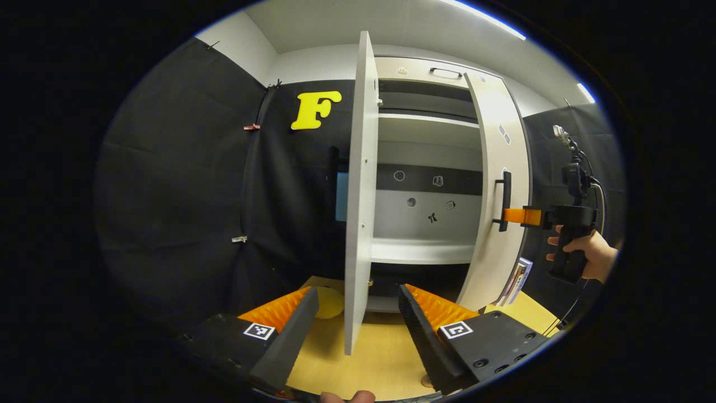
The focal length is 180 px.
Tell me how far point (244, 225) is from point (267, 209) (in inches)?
7.22

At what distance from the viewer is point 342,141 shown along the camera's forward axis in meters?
0.963

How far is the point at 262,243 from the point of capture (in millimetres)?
968

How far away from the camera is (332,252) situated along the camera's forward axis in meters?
1.006

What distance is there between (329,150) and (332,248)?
25.39 inches

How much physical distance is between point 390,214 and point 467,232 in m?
0.382

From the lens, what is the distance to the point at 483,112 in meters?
0.356

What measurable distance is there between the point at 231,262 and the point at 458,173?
1253 millimetres

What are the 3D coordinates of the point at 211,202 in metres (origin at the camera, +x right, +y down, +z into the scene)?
(-0.697, -0.012, 0.646)

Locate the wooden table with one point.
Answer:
(369,357)

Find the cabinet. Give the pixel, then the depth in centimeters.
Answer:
(428, 168), 70.5 centimeters

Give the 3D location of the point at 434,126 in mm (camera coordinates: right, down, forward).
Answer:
(250, -287, 490)

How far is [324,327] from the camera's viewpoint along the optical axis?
54.9cm

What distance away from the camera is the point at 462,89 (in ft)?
1.313

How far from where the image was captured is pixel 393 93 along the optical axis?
0.540 m

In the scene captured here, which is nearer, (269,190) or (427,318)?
(427,318)

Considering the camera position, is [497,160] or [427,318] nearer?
[427,318]

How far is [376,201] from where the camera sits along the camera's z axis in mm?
747
